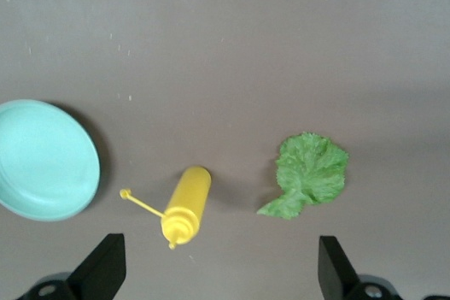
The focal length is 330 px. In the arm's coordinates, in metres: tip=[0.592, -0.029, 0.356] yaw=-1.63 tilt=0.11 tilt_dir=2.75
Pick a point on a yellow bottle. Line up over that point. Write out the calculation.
Yellow bottle: at (181, 217)
Where the gripper would land: (246, 110)
Offset right in the picture ≈ -0.075 m
Offset up in the picture ≈ -0.103 m
Picture right, in the arm's axes = (cos(yaw), sin(yaw)) = (cos(-1.63), sin(-1.63)) = (-0.059, -0.998)
Picture up, in the arm's axes = (-sin(yaw), cos(yaw)) = (0.998, -0.059)
Move = offset right × picture right + offset up × picture up = -0.075 × (-0.059, -0.998) + (-0.103) × (0.998, -0.059) = (-0.098, 0.081) m
Goal = tip + move = (0.592, -0.029) + (-0.098, 0.081) = (0.494, 0.052) m
Length of the move = √((-0.098)² + 0.081²) = 0.127 m
Lined up already (within 0.02 m)? 0.127 ≥ 0.02, so no
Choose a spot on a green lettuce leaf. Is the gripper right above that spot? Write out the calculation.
Green lettuce leaf: at (312, 163)
Where the gripper would land: (246, 110)
Offset right in the picture ≈ 0.102 m
Offset up in the picture ≈ -0.085 m
Picture right, in the arm's axes = (cos(yaw), sin(yaw)) = (cos(-1.63), sin(-1.63)) = (-0.059, -0.998)
Picture up, in the arm's axes = (-sin(yaw), cos(yaw)) = (0.998, -0.059)
Move = offset right × picture right + offset up × picture up = 0.102 × (-0.059, -0.998) + (-0.085) × (0.998, -0.059) = (-0.091, -0.097) m
Goal = tip + move = (0.592, -0.029) + (-0.091, -0.097) = (0.501, -0.126) m
Length of the move = √((-0.091)² + (-0.097)²) = 0.133 m
Lined up (within 0.02 m)? 0.133 ≥ 0.02, so no
